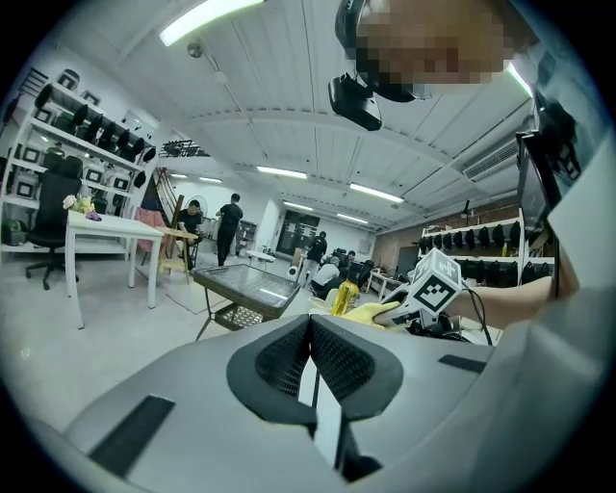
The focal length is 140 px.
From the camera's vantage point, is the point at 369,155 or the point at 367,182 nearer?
the point at 369,155

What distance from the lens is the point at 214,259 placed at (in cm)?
353.9

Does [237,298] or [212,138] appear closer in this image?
[237,298]

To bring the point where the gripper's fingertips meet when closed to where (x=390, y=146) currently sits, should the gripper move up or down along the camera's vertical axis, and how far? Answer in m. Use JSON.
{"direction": "up", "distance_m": 1.668}

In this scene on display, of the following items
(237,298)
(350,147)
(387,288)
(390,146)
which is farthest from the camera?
(387,288)

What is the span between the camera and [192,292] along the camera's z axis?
1.652m

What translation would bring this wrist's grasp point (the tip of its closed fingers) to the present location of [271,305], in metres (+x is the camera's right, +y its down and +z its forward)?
(-0.192, 0.272, 0.608)

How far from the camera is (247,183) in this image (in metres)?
4.599

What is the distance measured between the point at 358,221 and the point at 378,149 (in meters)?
2.913

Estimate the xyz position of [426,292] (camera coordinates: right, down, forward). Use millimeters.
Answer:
(194, 78, 190)

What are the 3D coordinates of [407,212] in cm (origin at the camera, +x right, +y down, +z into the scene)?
(303.8, -95.6, 383.3)

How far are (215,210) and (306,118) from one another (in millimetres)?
4303

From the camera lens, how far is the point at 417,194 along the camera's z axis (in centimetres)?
305.3

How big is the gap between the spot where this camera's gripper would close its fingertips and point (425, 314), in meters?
0.229

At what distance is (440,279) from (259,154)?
419.9cm

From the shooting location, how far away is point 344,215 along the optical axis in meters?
4.730

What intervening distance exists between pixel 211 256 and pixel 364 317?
4427 millimetres

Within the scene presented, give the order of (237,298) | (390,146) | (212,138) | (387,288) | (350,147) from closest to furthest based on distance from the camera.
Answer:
(237,298) → (390,146) → (350,147) → (212,138) → (387,288)

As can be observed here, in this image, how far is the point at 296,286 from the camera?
1196 millimetres

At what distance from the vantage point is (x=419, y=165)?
6.791 feet

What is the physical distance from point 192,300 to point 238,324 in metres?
1.079

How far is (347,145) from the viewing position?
2.318m

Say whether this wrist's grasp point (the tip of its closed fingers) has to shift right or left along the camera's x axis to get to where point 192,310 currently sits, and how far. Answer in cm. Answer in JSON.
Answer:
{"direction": "left", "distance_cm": 130.8}

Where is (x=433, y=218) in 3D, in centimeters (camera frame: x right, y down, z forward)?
(333.2, -68.1, 308.9)

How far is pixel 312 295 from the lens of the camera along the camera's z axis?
3.193 meters

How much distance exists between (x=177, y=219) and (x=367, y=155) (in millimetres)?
3724

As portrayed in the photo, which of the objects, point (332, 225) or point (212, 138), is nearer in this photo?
point (212, 138)
